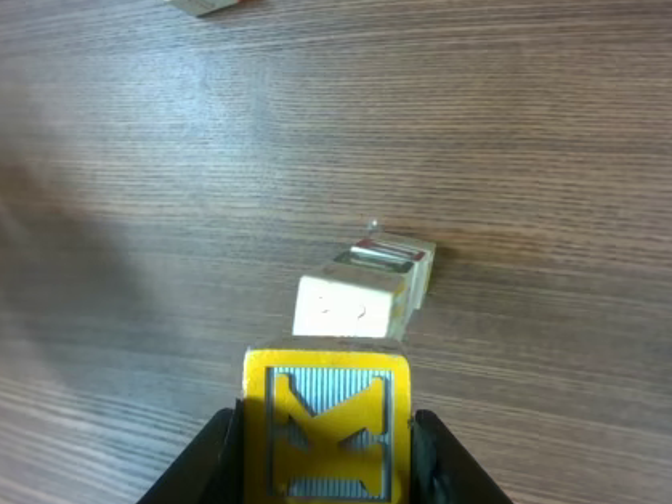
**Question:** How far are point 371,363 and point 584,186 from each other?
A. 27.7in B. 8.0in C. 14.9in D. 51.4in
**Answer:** B

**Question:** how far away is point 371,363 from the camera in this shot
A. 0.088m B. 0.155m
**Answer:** A

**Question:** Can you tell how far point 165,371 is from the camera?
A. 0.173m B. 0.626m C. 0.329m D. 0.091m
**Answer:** C

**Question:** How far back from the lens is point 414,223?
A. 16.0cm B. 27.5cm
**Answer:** B

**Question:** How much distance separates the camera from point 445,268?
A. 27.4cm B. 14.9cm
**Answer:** A

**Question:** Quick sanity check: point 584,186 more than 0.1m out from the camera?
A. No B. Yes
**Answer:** B

